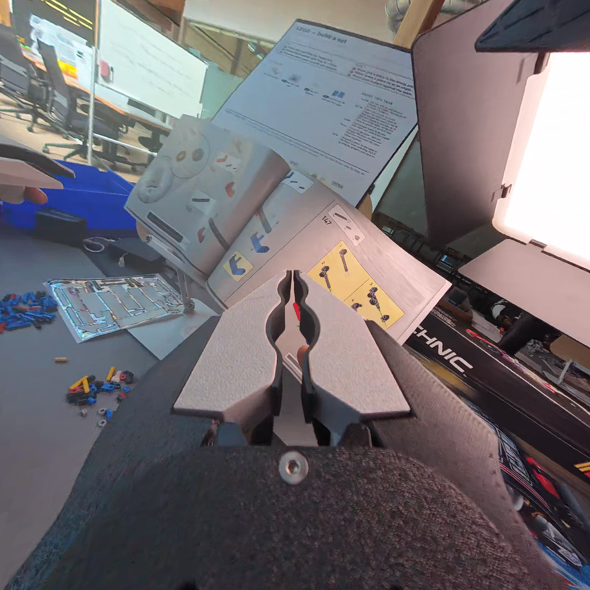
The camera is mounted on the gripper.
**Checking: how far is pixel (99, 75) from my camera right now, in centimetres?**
about 214.3cm

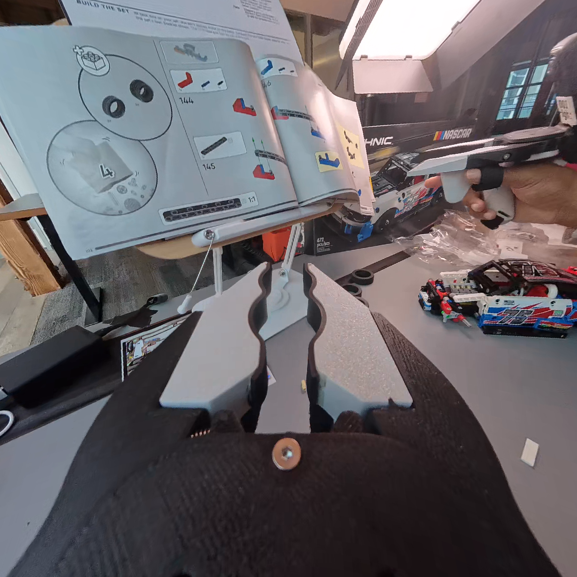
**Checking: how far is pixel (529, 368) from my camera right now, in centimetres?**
about 28.7cm

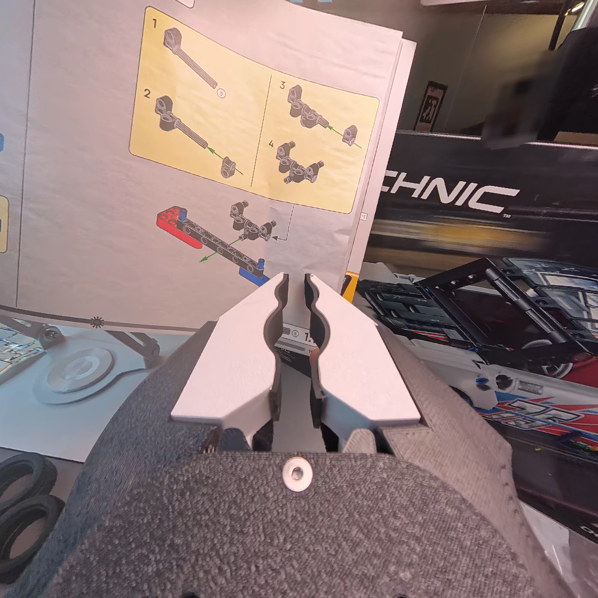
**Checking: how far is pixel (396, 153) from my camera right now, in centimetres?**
about 15.6cm

